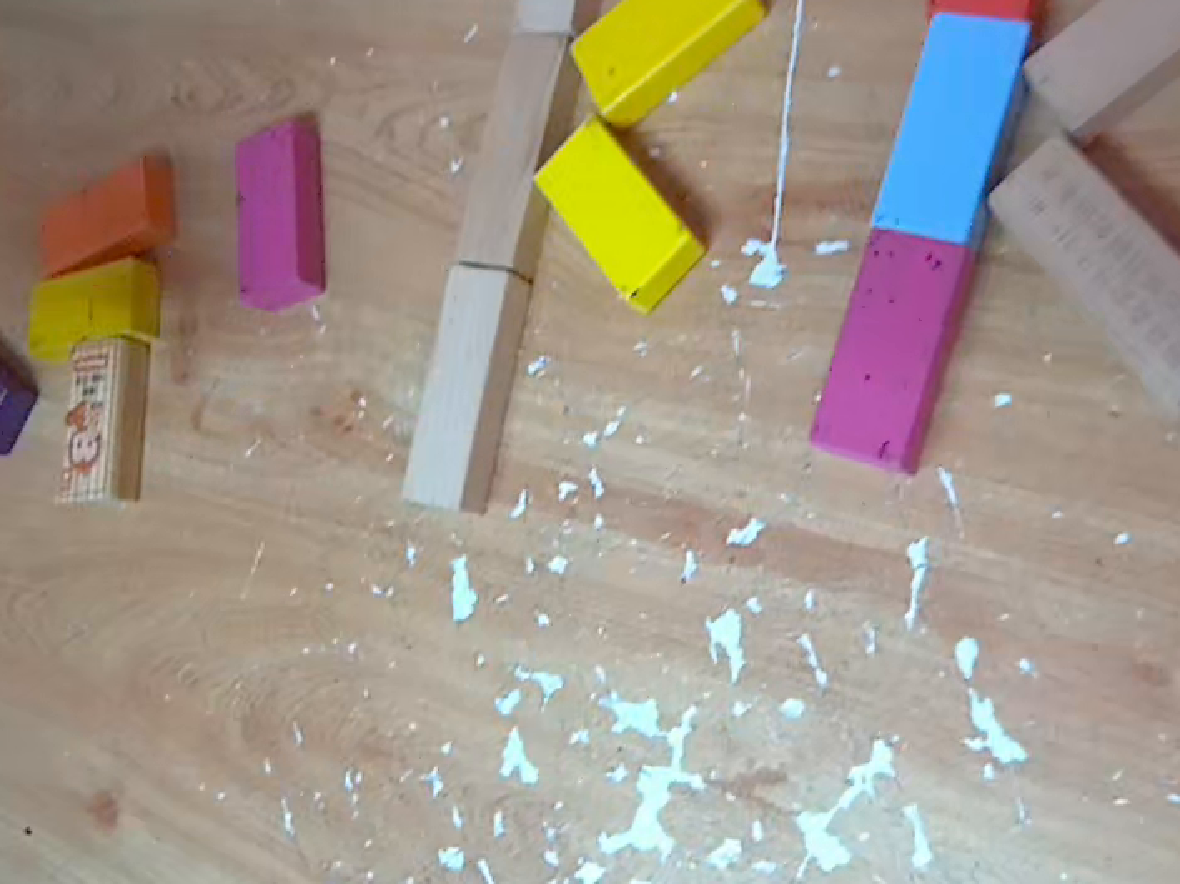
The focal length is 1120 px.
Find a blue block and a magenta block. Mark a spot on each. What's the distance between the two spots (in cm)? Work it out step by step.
Blue block: at (971, 49), depth ≈ 31.4 cm
Magenta block: at (904, 312), depth ≈ 31.1 cm
Offset in the image plane ≈ 7.2 cm
Depth offset = 31.4 − 31.1 = 0.3 cm
Straight-line distance = √(offset in the image plane² + depth offset²) = √(7.2² + 0.3²) = 7.2 cm
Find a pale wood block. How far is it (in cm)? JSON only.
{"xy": [1170, 327], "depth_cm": 28.2}
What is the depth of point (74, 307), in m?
0.453
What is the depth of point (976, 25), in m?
0.315
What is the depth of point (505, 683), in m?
0.363
